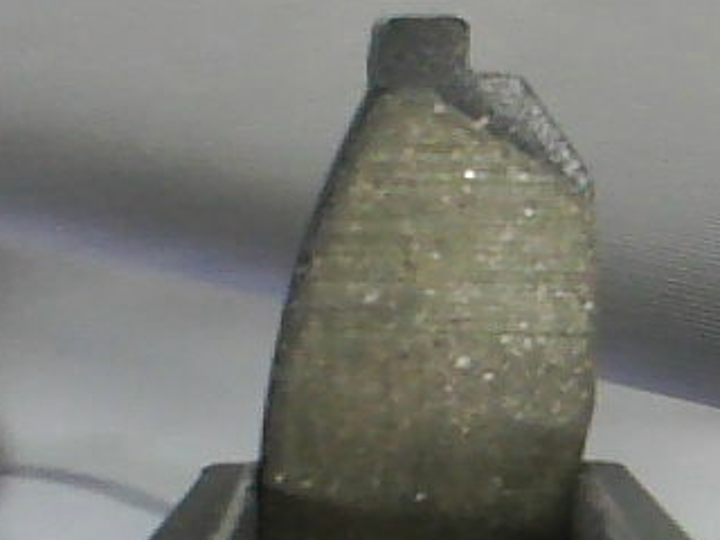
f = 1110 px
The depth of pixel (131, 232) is 419 mm.
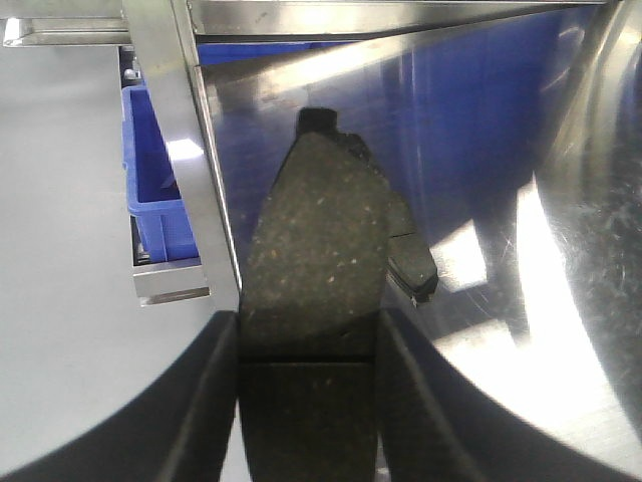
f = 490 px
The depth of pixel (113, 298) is 1297 mm.
